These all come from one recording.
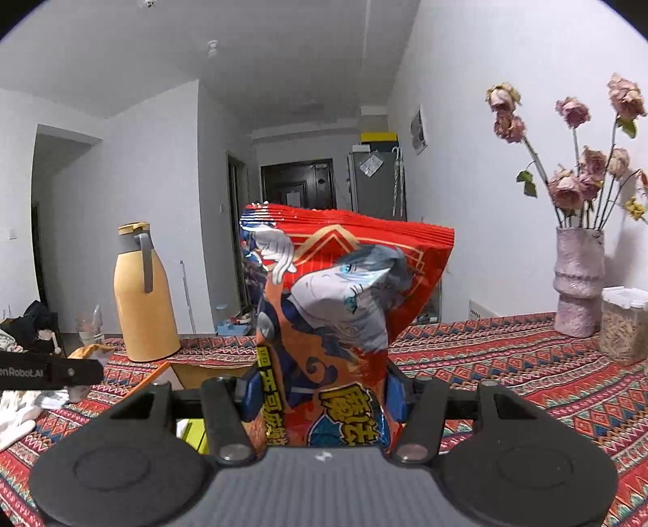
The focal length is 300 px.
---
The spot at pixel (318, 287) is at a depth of ten centimetres.
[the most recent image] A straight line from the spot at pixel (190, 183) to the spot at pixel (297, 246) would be two hundred ninety-two centimetres long.
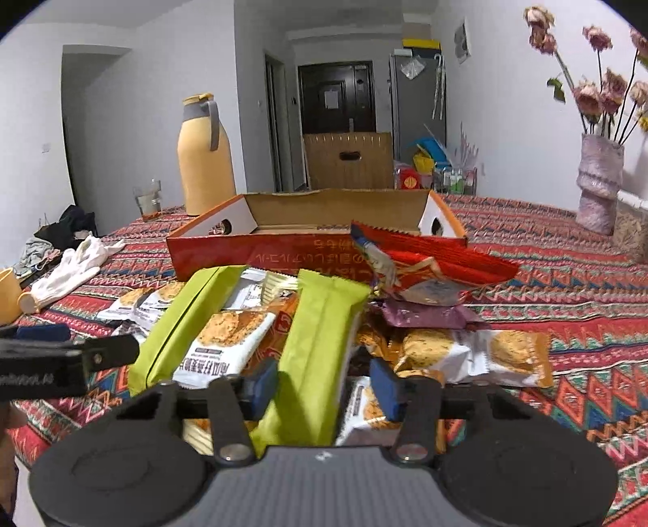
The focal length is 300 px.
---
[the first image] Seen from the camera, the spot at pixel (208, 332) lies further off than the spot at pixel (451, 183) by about one hundred twenty-six centimetres.
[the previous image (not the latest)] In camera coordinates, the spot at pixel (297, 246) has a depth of eleven centimetres.
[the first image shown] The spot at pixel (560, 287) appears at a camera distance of fifty-one centimetres.
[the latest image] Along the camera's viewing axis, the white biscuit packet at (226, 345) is eighteen centimetres out.
